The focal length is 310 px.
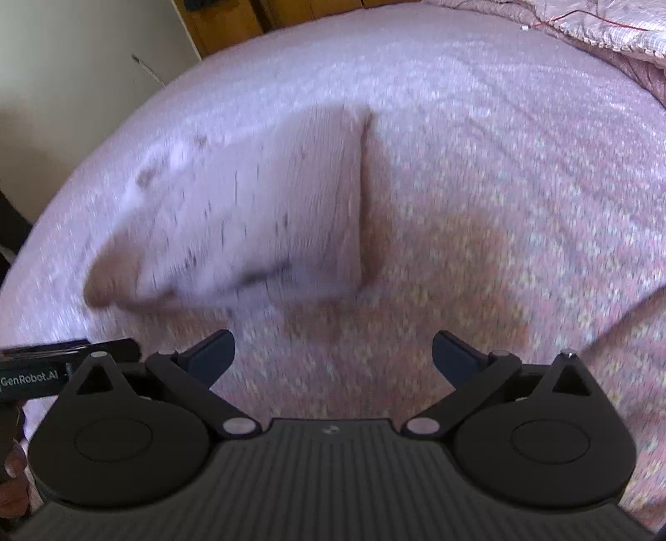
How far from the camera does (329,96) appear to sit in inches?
15.91

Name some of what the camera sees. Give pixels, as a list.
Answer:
- garment (258, 207)
- pale wall (83, 50)

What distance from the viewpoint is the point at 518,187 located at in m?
0.207

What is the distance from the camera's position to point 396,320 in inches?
7.33

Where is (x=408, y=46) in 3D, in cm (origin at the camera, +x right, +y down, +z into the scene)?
(14.9, -43.9, 50.3)

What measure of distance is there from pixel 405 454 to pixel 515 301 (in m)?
0.152

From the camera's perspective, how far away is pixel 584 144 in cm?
21.6

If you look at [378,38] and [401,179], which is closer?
[401,179]

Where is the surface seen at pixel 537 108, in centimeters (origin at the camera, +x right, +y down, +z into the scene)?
(23.6, -18.0, 27.0)

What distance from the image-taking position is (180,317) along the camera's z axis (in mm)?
230

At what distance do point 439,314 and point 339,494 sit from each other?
0.502 ft

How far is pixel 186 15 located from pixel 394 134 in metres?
3.720

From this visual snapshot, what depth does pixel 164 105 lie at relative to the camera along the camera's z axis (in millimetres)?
781

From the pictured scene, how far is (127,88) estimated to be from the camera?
1759 millimetres

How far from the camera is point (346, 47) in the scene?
1.936 ft

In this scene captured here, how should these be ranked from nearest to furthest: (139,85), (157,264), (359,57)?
(157,264), (359,57), (139,85)

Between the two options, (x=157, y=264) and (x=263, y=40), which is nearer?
(x=157, y=264)

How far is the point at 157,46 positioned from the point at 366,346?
3.287m
